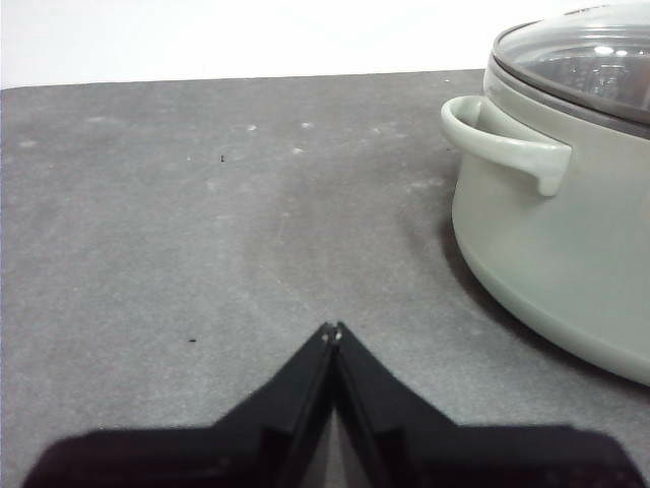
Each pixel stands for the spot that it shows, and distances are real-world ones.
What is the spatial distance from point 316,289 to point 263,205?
117 mm

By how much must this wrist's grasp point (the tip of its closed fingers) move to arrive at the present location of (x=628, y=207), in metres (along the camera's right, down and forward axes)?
(0.120, -0.045, 0.067)

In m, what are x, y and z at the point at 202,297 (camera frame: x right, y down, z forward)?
(-0.085, 0.034, 0.300)

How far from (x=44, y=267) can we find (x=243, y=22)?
19.10 inches

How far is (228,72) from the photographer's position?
2.313 feet

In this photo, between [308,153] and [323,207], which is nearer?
[323,207]

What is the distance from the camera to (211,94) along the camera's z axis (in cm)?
64.2

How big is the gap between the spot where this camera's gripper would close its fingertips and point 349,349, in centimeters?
1.3

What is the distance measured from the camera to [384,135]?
520 mm

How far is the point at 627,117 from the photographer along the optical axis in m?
0.181

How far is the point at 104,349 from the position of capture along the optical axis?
266mm

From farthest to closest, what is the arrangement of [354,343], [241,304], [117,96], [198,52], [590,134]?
[198,52] > [117,96] > [241,304] > [590,134] > [354,343]

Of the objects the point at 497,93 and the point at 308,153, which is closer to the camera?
the point at 497,93

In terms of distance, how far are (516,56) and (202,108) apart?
0.424 metres

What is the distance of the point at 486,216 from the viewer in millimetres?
260

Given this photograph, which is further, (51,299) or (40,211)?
(40,211)

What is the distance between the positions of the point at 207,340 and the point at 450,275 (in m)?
0.166

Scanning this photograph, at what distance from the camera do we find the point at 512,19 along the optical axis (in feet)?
2.312

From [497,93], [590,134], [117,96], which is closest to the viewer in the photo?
[590,134]

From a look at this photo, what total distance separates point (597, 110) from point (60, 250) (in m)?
0.349

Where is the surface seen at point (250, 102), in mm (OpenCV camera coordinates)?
(-110, -190, 616)

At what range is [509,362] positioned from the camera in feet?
0.845

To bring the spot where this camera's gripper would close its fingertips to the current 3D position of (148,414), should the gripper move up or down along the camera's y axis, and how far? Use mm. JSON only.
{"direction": "down", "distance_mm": 55}

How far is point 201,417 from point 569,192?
0.667ft

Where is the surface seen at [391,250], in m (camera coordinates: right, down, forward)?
(0.044, 0.004, 0.342)

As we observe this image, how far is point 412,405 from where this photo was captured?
8.6 cm

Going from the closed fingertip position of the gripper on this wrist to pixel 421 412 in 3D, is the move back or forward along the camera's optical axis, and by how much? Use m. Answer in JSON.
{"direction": "back", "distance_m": 0.040}
